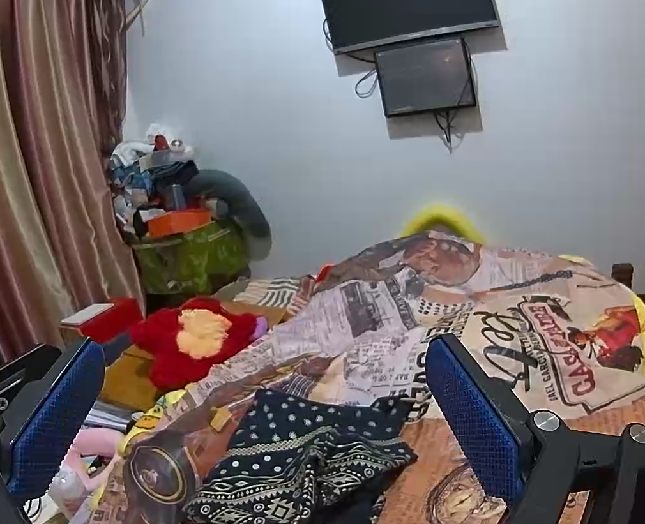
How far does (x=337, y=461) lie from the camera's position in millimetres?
395

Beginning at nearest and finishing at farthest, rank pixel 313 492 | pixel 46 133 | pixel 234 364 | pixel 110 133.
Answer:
pixel 313 492, pixel 234 364, pixel 46 133, pixel 110 133

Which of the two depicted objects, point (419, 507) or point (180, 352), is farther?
point (180, 352)

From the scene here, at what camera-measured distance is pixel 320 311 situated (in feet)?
2.917

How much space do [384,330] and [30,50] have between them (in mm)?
2067

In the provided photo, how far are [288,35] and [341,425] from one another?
1728 millimetres

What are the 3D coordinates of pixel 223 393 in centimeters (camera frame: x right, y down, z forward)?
(-15.1, 21.2, 58.6)

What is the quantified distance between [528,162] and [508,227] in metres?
0.298

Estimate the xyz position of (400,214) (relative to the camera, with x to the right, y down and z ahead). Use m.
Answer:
(0.359, -0.211, 1.773)

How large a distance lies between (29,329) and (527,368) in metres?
1.811

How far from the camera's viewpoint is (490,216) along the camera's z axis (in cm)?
161.4

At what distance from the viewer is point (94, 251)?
1.730 metres

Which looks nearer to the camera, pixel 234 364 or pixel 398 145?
pixel 234 364

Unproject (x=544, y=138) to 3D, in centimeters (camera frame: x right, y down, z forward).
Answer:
(95.1, -48.0, 140.2)

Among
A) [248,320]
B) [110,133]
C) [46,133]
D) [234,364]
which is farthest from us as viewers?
[110,133]

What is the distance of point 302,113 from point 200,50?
27.73 inches

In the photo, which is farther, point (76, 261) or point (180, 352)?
point (76, 261)

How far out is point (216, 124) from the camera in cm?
194.4

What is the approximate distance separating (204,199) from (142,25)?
1.247 metres

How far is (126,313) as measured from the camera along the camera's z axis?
4.098 ft

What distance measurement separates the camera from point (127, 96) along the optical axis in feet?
6.864

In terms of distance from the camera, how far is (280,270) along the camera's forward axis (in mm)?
2121

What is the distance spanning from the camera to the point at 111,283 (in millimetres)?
1793
